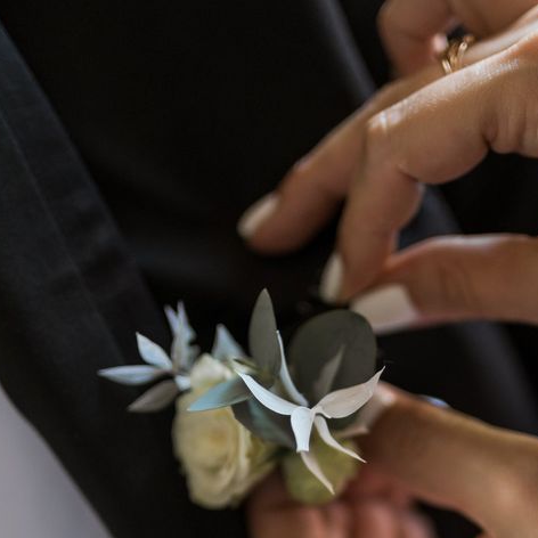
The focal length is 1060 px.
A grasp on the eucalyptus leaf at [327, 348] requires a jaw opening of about 2 cm.
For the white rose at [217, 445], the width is 2 cm.
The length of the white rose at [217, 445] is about 3 cm.
